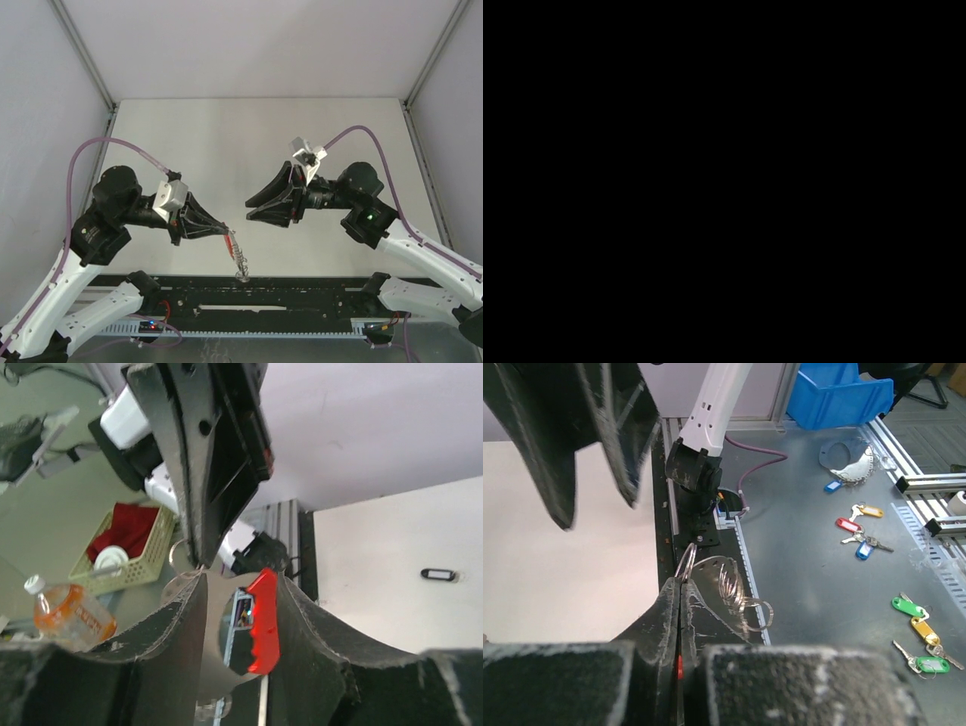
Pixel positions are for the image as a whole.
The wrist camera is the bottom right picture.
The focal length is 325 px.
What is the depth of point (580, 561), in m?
0.57
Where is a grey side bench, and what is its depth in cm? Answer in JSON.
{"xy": [815, 559], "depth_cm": 58.6}
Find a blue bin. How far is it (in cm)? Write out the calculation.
Position in the image: (837, 397)
Opposite edges: (790, 396), (893, 396)
Apparent span = 893 - 790 = 103 px
Real span ≈ 25.6 cm
Depth = focal length × real span / apparent span = 325 × 25.6 / 103 = 80.8 cm
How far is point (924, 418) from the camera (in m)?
2.45
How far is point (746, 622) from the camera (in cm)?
50.1
